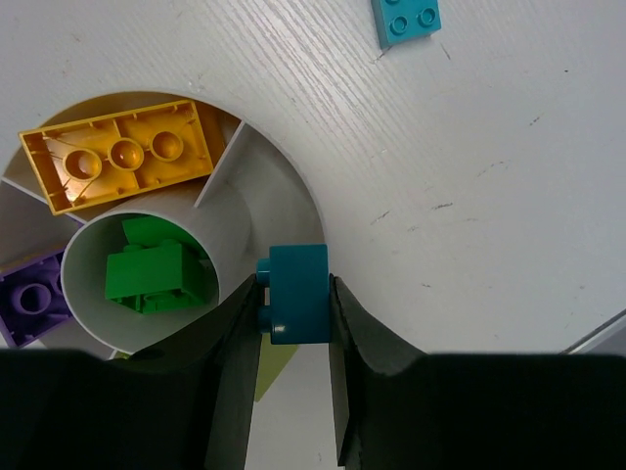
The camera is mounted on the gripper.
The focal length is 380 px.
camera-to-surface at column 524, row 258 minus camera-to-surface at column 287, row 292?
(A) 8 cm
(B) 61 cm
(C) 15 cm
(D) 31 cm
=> C
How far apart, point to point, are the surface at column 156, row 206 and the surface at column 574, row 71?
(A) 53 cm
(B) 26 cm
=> B
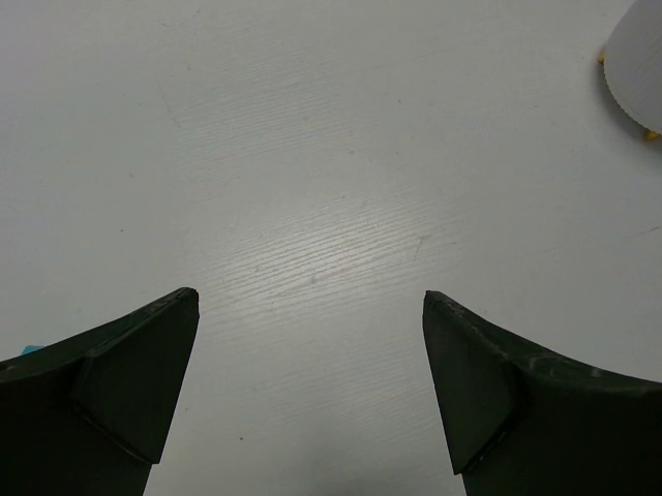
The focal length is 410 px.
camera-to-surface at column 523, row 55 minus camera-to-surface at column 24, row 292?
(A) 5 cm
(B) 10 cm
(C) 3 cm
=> A
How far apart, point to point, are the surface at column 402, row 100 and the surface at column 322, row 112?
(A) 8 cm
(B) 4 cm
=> A
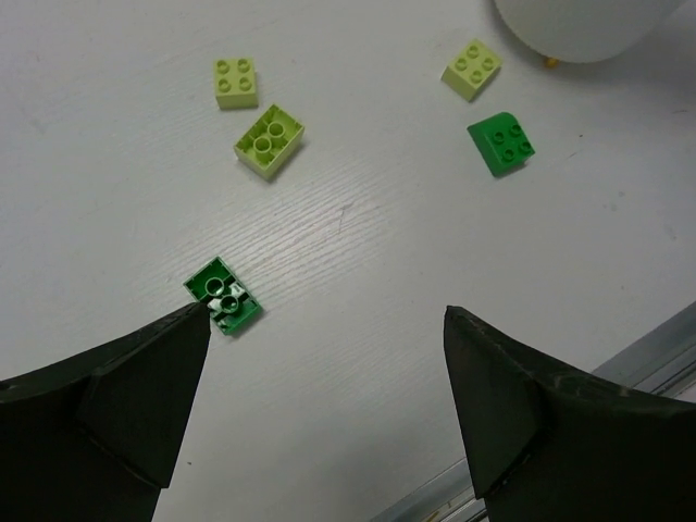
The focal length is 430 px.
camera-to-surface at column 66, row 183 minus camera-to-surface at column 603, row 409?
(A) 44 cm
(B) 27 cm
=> B
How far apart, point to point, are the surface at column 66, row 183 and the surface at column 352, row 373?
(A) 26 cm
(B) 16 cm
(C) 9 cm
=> A
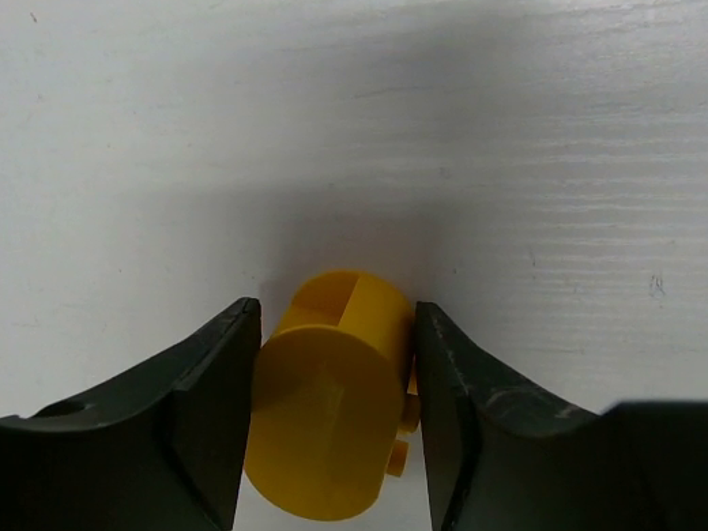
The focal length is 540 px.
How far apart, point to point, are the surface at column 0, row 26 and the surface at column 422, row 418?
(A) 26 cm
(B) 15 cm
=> B
